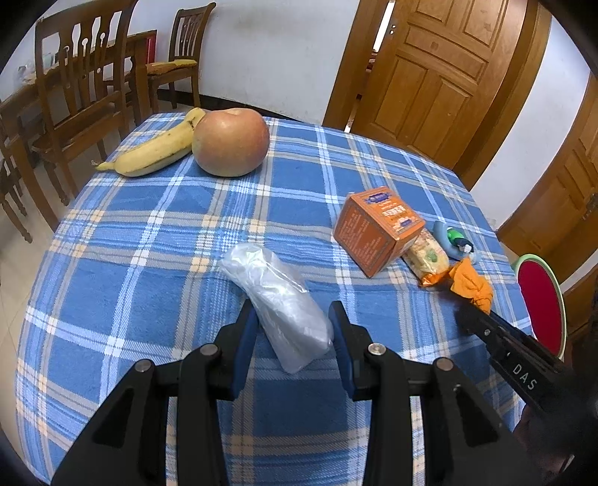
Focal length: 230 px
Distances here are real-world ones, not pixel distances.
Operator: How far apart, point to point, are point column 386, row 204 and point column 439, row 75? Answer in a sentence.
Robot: They're about 58.5 inches apart.
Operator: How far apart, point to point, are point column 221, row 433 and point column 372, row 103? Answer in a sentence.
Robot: They're about 68.5 inches apart.
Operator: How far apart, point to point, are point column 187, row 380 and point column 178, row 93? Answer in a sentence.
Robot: They're about 83.6 inches apart.
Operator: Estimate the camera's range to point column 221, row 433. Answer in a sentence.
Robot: That's 3.5 inches.
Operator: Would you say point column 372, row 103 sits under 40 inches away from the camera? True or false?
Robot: false
